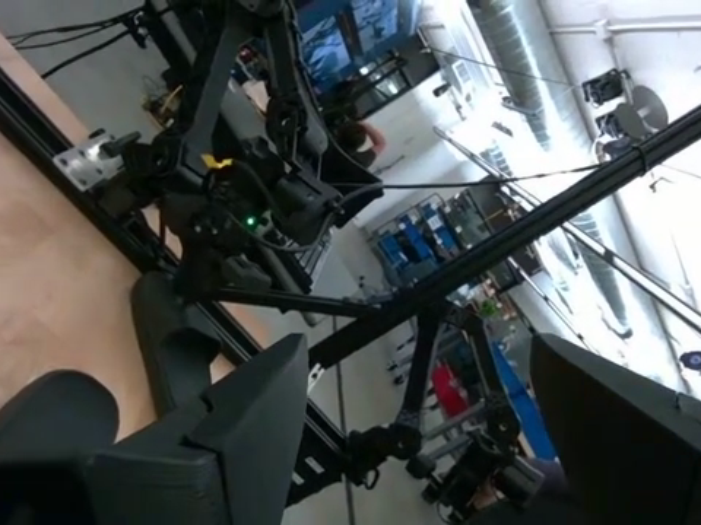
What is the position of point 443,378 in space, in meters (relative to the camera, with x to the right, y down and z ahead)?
(0.829, 1.034, 4.169)

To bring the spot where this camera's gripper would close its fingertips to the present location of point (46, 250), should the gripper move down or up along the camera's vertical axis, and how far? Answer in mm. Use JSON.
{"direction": "up", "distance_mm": 33}

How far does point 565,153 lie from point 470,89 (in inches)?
51.95

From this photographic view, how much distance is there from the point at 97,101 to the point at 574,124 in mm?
3531

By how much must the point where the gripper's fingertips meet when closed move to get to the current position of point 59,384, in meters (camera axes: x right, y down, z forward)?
(-0.236, 0.072, 0.259)

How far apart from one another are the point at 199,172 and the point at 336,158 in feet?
0.574

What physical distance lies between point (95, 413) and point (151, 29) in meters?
0.903

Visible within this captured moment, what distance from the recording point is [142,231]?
2.195ft

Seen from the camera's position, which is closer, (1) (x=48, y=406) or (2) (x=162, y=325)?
(1) (x=48, y=406)

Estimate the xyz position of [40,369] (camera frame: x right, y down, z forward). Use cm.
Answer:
(-27.6, 9.6, 43.4)

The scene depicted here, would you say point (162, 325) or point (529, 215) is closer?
point (162, 325)

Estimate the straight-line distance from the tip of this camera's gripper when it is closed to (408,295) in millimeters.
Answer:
608

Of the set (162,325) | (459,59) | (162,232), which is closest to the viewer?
(162,325)

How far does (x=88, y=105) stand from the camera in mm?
2611

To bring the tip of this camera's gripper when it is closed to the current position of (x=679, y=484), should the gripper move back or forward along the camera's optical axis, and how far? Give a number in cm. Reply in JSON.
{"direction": "back", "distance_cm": 4.9}

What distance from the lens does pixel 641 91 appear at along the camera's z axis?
2.177 metres

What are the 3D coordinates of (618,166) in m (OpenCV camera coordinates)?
(0.385, -0.138, 0.657)

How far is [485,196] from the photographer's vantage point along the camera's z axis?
15.757 ft

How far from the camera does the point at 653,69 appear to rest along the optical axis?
303.0 centimetres

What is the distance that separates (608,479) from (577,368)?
0.019 m

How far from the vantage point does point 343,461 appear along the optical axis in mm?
843

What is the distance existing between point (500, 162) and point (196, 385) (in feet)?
15.342

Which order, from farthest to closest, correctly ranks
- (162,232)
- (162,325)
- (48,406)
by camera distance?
(162,232) > (162,325) > (48,406)

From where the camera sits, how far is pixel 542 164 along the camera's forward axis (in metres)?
4.339

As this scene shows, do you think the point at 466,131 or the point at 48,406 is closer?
the point at 48,406

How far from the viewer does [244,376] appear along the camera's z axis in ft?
0.269

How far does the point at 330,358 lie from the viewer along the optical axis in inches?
29.33
